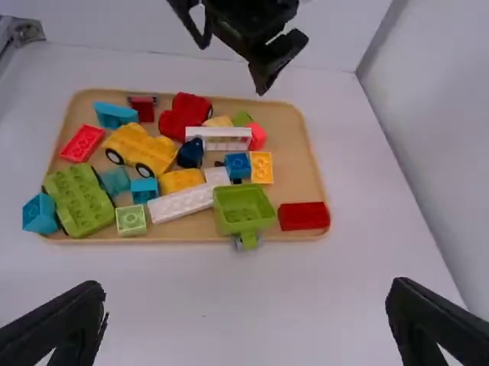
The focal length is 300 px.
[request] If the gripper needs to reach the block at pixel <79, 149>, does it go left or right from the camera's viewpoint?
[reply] left
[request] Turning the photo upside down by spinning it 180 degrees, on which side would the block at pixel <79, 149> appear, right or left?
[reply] right
